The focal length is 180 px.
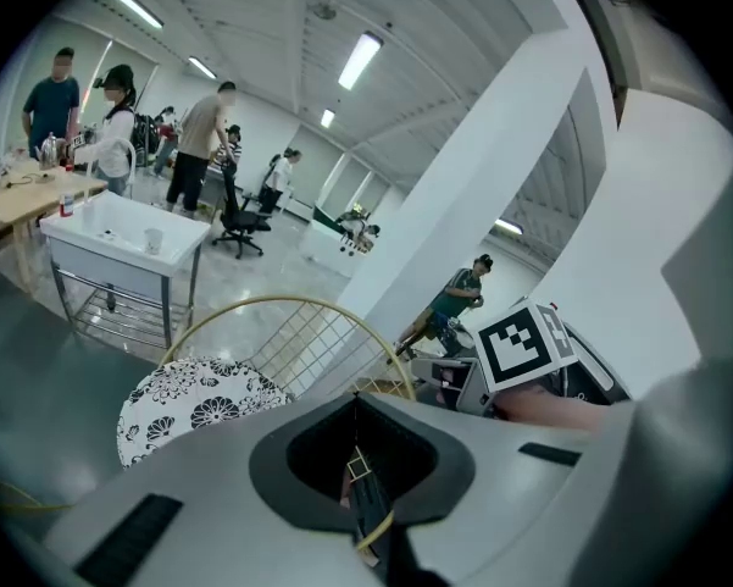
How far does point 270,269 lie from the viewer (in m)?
2.204

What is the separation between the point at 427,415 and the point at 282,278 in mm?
2453

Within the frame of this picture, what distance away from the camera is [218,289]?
139.5cm

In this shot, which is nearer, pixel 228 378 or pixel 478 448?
pixel 478 448

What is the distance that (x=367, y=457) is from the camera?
3.23 inches

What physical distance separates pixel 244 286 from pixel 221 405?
5.600 feet

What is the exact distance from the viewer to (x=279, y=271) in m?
2.315

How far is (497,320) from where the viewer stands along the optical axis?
154 mm

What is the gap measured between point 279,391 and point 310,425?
17.66 inches

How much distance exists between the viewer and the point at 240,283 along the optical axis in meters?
1.660

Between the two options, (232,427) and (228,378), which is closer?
(232,427)

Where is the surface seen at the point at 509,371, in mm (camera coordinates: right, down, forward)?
(123, 66, 129)

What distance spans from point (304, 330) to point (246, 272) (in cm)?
92.8

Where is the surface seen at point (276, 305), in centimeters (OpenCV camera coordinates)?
(-95.5, 12.7, 181.6)

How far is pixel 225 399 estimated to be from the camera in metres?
0.301

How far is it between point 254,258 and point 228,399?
7.366 ft

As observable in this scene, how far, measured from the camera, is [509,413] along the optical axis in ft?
0.432

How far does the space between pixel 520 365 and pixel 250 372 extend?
0.501 meters

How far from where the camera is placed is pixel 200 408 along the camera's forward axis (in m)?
0.249

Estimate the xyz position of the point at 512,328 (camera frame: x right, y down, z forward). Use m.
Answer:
(0.132, 0.031, 0.141)
